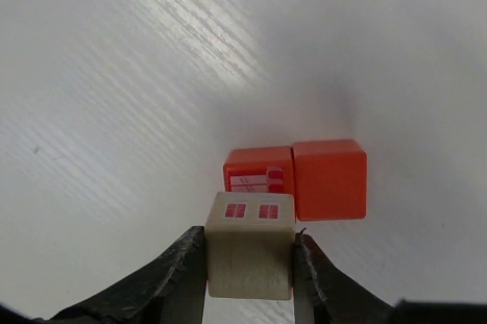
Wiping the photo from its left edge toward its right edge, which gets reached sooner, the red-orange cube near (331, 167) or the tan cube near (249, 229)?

the tan cube

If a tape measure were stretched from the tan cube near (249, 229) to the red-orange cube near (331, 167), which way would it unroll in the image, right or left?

right

